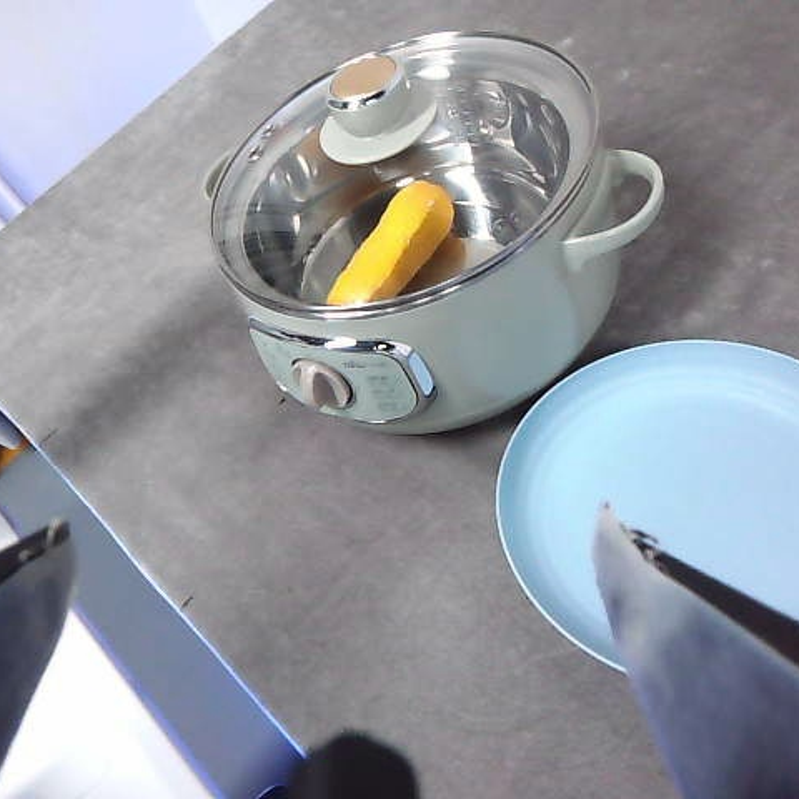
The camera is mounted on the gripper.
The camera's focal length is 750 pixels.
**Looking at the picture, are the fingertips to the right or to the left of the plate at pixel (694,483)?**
left

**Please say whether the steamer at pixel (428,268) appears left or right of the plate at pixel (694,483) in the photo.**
left

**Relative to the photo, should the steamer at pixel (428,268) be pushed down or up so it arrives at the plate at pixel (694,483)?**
down

